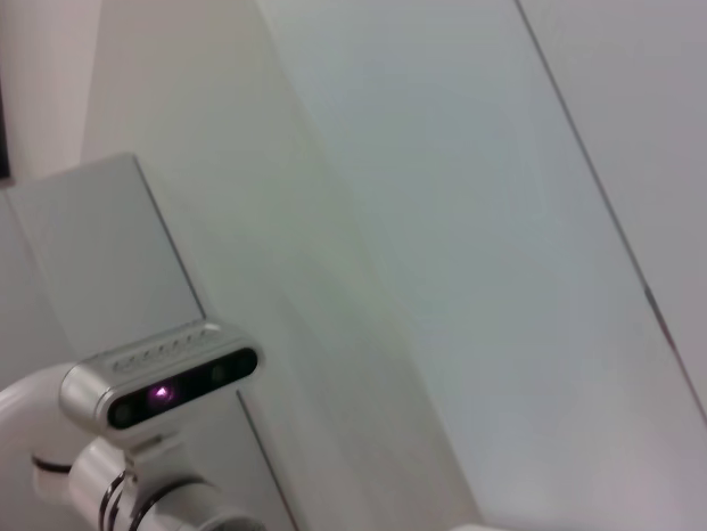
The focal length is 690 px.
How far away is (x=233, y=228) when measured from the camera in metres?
1.532

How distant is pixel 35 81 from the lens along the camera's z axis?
99.25 inches

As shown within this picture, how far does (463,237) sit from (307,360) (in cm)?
80.9

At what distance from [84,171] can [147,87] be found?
48.9 cm

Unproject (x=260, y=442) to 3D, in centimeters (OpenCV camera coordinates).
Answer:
(-27.1, 51.5, 200.9)

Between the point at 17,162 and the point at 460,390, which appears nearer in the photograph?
the point at 460,390

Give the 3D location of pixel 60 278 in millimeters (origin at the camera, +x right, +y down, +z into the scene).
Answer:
(-810, 36, 1934)

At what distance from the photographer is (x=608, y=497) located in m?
0.658

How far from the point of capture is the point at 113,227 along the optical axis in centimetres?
197.8

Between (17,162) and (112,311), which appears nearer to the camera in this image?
(112,311)

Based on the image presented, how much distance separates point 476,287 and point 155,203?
1.495 m

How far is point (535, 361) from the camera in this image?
0.677 m

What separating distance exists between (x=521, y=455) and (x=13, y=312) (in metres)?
1.578

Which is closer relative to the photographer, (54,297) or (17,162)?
(54,297)

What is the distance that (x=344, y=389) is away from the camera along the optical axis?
1.332m

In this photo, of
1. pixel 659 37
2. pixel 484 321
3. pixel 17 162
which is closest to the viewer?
pixel 659 37

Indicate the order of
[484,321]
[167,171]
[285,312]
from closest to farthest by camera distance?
[484,321] < [285,312] < [167,171]

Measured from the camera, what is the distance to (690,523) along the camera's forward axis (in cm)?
57.6

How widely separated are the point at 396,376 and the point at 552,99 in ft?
2.186

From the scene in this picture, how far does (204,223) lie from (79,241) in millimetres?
484

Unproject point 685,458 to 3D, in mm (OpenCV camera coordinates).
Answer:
(266, 155, 554)

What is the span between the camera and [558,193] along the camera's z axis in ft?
1.872

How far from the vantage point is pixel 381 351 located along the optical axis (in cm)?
114.0
